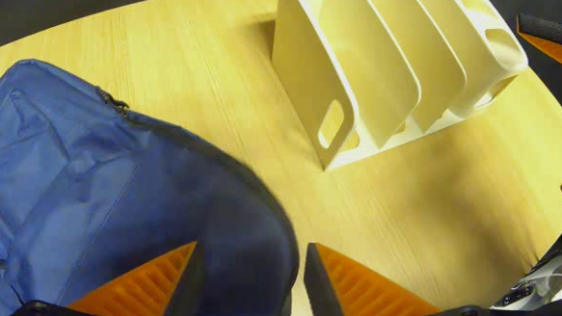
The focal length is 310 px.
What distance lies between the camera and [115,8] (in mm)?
467

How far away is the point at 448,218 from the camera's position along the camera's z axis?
1.279ft

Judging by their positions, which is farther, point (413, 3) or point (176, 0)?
point (176, 0)

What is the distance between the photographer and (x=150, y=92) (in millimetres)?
410

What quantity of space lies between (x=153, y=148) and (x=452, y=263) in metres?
0.423

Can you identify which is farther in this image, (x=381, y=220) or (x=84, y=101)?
(x=381, y=220)

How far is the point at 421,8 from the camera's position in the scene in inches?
13.33

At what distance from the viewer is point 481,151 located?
448mm

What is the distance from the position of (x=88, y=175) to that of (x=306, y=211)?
0.250 m

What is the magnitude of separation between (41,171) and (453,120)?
57.8 cm

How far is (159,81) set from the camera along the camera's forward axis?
0.422 metres

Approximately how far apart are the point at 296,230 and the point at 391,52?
255 millimetres

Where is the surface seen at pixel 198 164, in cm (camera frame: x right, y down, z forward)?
(-8.4, 0.8, 30.6)

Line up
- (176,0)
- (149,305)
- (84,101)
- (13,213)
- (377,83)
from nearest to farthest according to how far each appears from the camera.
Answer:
(149,305) < (13,213) < (84,101) < (377,83) < (176,0)

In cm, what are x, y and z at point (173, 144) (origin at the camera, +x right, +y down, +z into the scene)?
(-11.3, -1.6, 31.3)

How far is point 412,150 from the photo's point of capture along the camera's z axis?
1.392ft

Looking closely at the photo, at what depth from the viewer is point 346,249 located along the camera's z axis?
13.92 inches

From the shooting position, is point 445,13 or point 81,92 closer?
point 81,92

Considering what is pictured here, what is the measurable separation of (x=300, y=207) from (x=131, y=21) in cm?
47.0

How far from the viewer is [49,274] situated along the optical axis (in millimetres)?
210

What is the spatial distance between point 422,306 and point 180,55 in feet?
1.579

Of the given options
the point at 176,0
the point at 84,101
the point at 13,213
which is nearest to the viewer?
the point at 13,213

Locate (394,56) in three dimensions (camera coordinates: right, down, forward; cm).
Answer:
(12.9, -12.4, 30.9)
